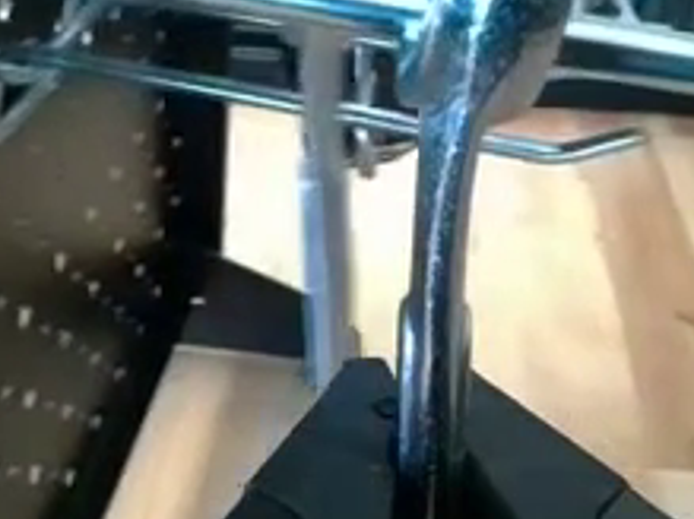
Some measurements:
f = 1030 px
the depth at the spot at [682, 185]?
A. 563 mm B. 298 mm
A
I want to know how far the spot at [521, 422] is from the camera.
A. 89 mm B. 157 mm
A
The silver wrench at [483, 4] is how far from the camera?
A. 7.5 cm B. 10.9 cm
A
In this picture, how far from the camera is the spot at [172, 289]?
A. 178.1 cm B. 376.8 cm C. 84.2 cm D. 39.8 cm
D
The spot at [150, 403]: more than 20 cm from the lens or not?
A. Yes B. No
A
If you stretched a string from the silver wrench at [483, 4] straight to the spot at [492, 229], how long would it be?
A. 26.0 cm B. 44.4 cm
B
